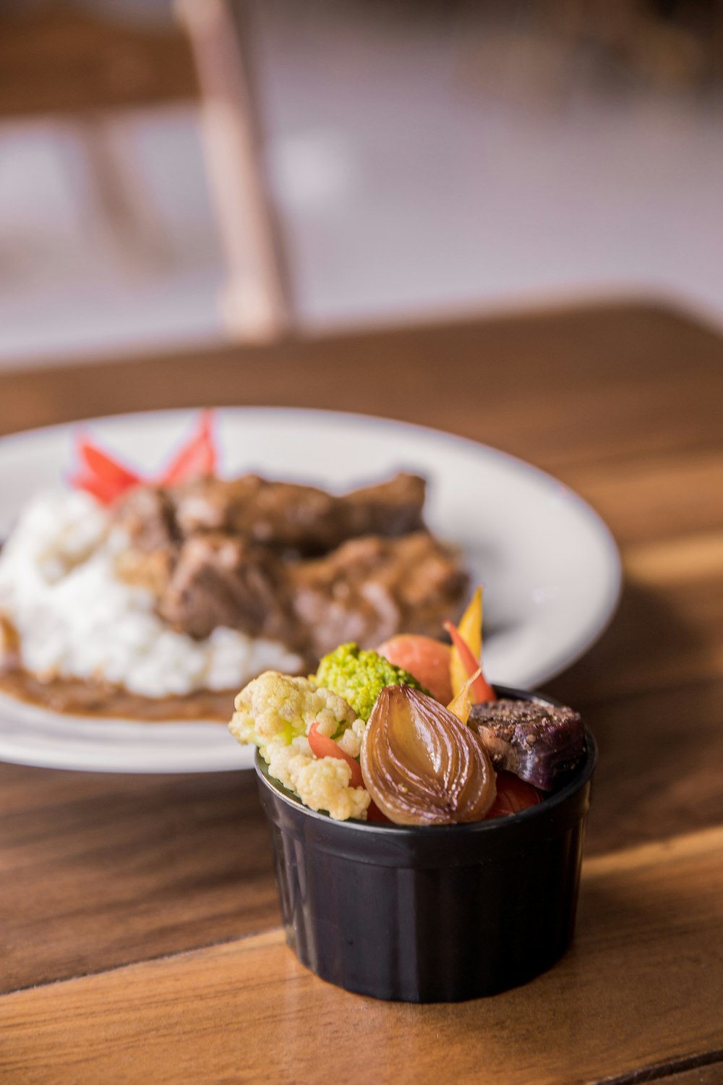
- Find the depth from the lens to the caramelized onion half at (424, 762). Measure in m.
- 0.420m
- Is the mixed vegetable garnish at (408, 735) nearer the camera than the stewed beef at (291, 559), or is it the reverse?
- the mixed vegetable garnish
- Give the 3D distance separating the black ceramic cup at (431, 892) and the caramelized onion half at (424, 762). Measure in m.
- 0.033m
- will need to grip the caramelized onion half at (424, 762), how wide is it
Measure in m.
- 0.027m
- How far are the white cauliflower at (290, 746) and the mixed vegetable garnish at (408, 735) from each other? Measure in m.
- 0.028m
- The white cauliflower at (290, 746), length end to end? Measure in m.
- 0.041m
